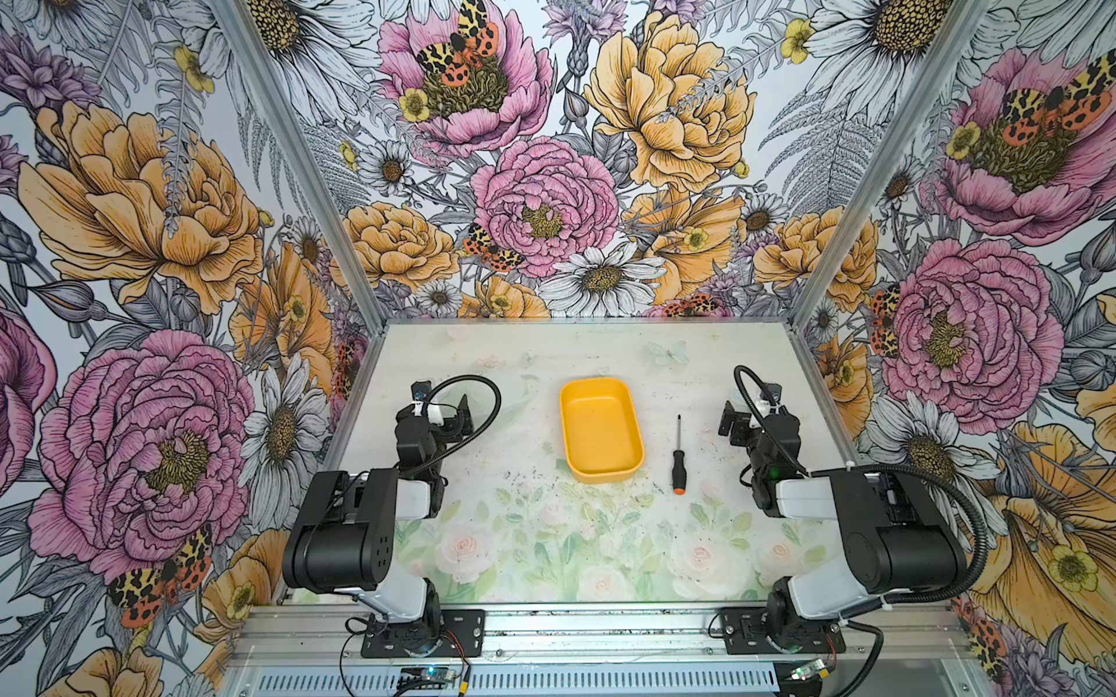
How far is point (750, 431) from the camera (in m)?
0.85
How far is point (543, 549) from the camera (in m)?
0.85
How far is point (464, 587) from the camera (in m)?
0.81
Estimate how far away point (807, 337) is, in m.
1.25
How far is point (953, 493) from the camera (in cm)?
45.3
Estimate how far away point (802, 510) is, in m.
0.64
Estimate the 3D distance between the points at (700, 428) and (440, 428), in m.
0.58
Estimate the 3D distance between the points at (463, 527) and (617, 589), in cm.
32.0
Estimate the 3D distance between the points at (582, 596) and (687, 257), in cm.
80.9
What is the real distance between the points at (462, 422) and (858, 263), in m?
0.96
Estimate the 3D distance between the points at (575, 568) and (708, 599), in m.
0.24
